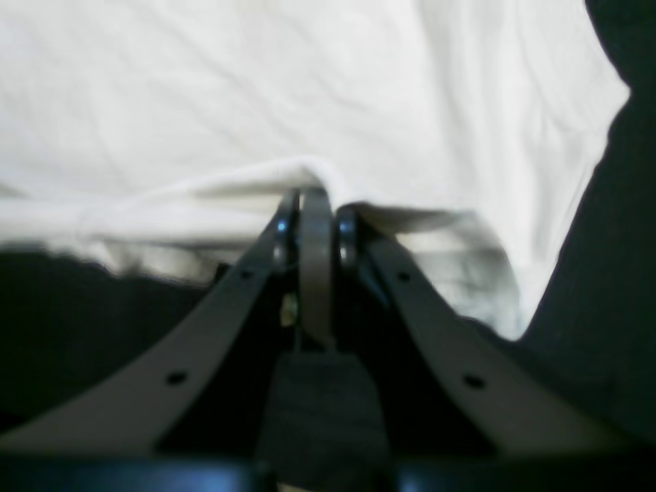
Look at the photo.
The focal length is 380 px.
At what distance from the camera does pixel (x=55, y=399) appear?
31.3 cm
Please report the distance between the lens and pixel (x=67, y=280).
28.8 cm
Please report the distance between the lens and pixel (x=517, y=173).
18.3 cm
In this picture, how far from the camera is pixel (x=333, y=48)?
20.6 cm
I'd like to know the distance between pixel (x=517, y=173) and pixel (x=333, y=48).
11.8 cm
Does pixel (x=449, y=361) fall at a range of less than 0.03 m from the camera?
nope
